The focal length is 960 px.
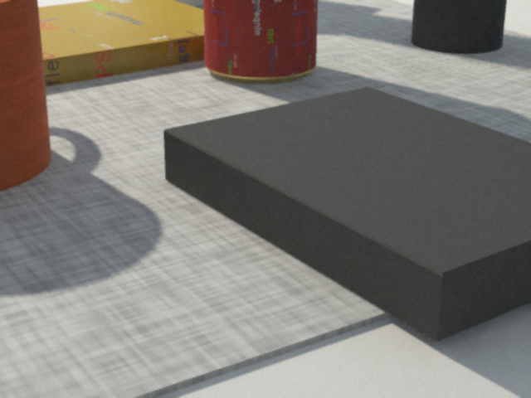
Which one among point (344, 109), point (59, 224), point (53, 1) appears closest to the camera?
point (59, 224)

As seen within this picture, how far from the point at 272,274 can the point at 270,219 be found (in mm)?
27

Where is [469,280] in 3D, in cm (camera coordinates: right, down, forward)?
(6.0, 2.4, 28.4)

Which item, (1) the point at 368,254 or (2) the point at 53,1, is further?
(2) the point at 53,1

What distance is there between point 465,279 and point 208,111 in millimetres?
241

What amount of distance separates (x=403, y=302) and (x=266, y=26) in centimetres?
26.8

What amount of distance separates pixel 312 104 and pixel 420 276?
0.525 feet

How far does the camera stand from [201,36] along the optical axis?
0.586 m

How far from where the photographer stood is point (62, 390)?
26.2cm

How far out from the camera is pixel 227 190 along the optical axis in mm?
364

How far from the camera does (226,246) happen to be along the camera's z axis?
346mm

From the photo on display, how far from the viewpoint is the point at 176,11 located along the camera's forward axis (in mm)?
653

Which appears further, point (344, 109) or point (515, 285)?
point (344, 109)

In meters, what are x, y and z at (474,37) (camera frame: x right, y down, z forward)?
(0.132, -0.102, 0.606)

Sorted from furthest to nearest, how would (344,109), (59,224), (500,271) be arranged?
1. (344,109)
2. (59,224)
3. (500,271)

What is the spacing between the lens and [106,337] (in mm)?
287

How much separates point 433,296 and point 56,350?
112 mm

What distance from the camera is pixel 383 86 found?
1.770ft

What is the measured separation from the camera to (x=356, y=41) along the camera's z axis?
2.104 ft

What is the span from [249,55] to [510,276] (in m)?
0.272

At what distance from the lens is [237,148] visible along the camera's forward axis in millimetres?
375

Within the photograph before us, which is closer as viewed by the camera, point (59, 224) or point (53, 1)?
point (59, 224)

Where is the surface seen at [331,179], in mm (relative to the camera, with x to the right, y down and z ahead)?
(24, -7, 344)
